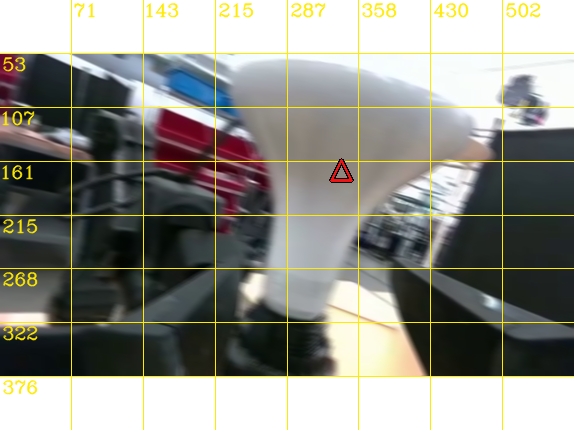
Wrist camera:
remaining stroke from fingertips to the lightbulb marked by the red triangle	1.2cm
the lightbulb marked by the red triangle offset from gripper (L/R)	right: 0.9cm
